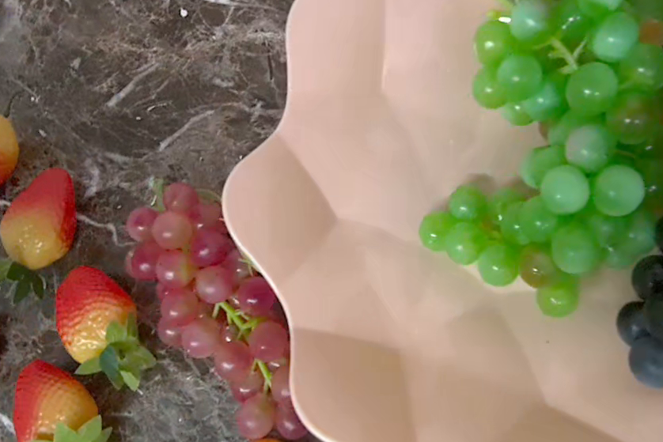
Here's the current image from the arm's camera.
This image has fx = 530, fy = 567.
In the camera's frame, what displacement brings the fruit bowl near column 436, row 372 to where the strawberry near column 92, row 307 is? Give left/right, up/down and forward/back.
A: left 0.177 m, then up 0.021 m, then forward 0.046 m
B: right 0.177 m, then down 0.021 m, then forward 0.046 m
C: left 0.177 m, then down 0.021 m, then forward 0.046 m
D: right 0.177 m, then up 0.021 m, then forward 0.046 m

A

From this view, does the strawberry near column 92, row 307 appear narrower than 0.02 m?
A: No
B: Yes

A

